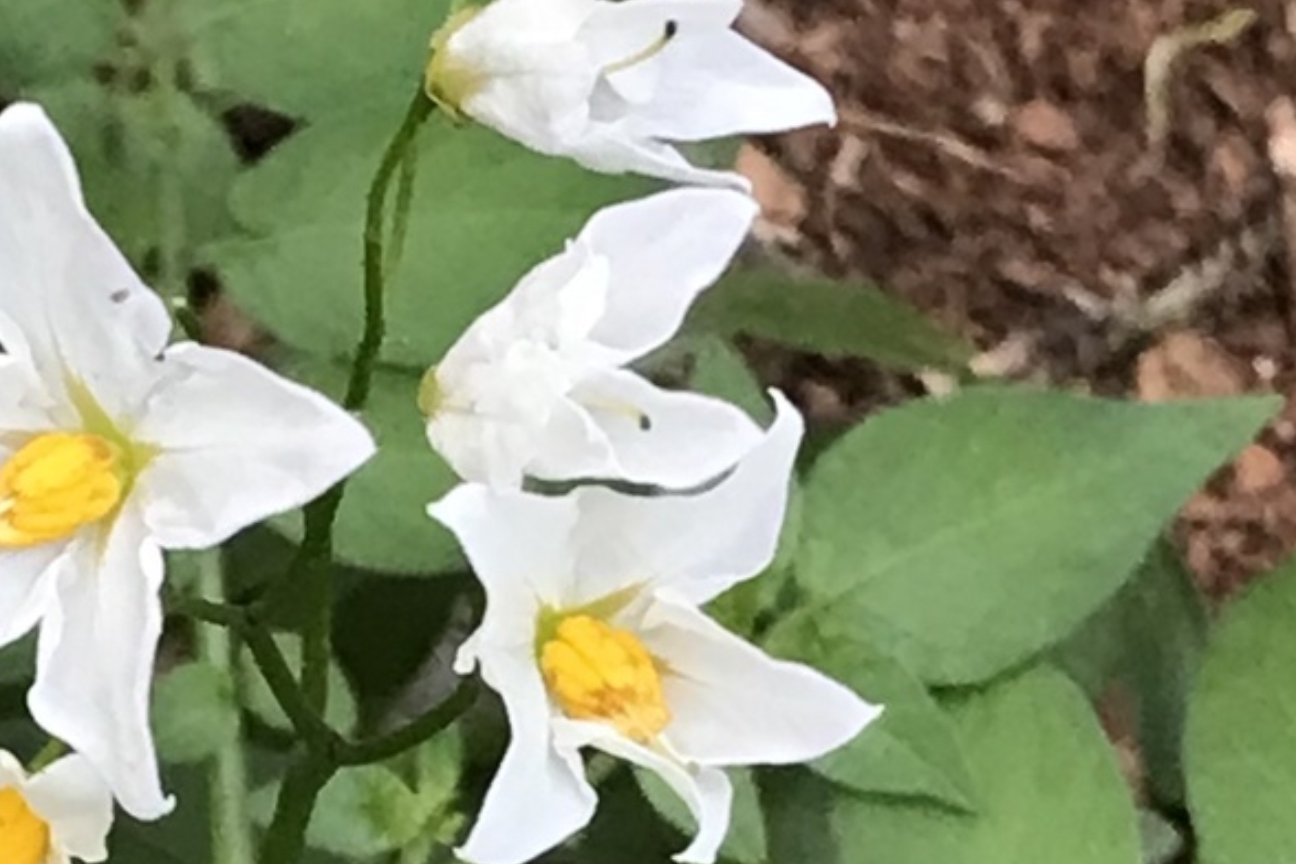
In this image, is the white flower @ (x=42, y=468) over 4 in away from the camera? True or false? True.
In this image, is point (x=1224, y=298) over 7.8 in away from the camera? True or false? True.
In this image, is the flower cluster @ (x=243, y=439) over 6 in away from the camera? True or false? True.
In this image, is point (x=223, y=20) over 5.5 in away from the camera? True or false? True.
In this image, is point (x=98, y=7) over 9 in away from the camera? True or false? True.
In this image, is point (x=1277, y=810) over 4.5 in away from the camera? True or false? True.
